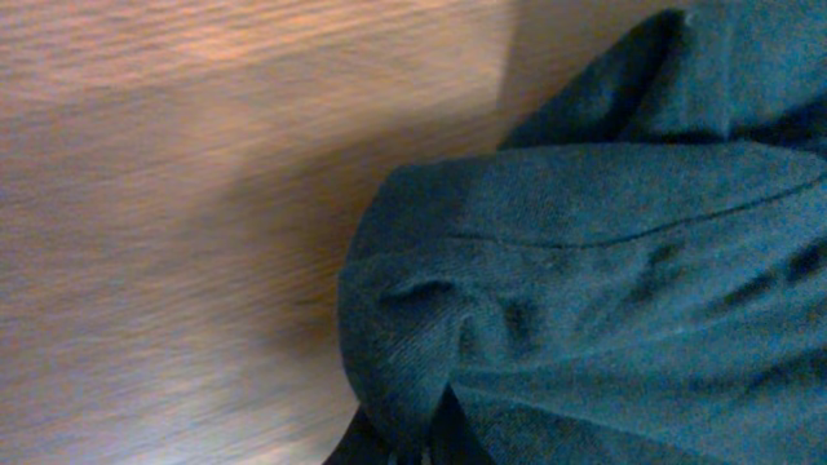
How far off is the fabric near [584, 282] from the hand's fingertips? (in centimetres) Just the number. 5.4
